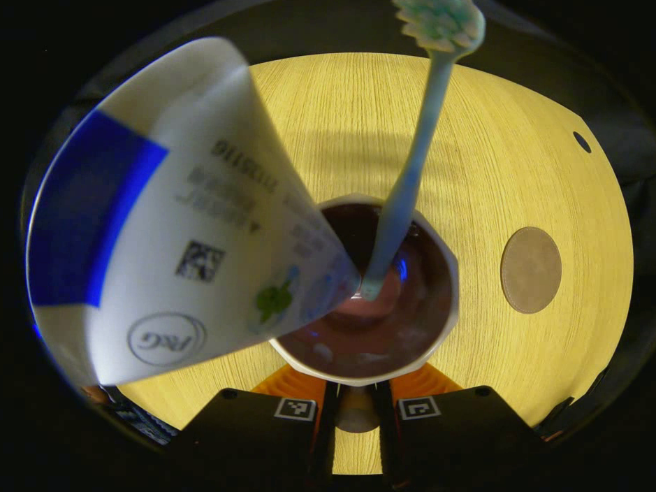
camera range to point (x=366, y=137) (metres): 0.235
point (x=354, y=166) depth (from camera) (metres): 0.234
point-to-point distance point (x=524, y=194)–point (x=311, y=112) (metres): 0.307
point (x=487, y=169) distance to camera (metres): 0.207
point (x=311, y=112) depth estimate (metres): 0.249
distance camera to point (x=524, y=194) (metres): 0.197
